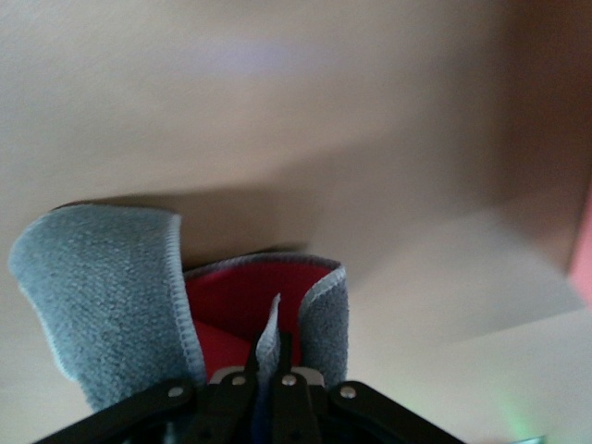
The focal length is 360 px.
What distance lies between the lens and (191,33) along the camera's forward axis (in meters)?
0.135

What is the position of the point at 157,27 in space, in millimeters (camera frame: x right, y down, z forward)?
(-53, -73, 133)

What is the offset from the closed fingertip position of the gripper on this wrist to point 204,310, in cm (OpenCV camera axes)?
(-4.0, -1.3, 3.0)

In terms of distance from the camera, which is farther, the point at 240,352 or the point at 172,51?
the point at 240,352

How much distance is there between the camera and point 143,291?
0.151 meters

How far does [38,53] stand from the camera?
0.439 ft

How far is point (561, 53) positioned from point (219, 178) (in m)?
0.164

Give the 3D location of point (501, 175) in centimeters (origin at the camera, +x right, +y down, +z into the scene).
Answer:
(11.0, -2.6, 19.3)

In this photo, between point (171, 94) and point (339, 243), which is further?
point (339, 243)

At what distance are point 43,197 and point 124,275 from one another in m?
0.062

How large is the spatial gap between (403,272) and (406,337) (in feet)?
0.250

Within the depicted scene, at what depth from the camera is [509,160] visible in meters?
0.187

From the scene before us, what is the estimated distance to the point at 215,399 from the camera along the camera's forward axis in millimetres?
107

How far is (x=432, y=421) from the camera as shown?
0.387 m

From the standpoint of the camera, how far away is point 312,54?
14.5 centimetres

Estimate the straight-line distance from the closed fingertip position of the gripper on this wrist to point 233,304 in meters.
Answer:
0.041

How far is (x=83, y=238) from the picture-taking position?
0.538 ft

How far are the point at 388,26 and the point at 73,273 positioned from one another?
0.169 m

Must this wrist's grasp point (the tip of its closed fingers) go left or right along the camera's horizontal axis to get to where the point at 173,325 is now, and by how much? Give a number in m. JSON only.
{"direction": "left", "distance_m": 0.040}

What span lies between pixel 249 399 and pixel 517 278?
221mm

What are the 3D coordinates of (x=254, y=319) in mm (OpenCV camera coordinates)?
(-23, 51, 189)

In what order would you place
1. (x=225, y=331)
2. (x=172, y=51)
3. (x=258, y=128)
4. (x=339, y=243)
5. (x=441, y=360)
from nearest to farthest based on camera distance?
(x=172, y=51), (x=258, y=128), (x=225, y=331), (x=339, y=243), (x=441, y=360)

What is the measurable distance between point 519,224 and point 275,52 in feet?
0.576

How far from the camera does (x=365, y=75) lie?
15.2 centimetres

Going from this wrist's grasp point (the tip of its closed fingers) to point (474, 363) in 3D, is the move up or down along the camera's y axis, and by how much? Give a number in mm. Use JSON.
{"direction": "down", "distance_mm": 65}

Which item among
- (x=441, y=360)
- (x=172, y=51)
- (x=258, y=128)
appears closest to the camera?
(x=172, y=51)

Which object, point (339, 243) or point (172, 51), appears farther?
point (339, 243)
